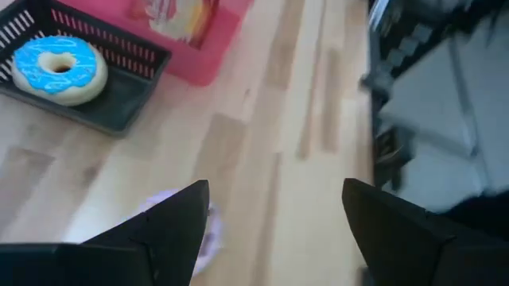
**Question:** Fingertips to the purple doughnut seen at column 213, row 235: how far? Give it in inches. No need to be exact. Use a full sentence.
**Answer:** The purple doughnut seen at column 213, row 235 is located 6 in from the end effector's fingertips.

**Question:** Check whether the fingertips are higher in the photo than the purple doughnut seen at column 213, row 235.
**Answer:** Yes.

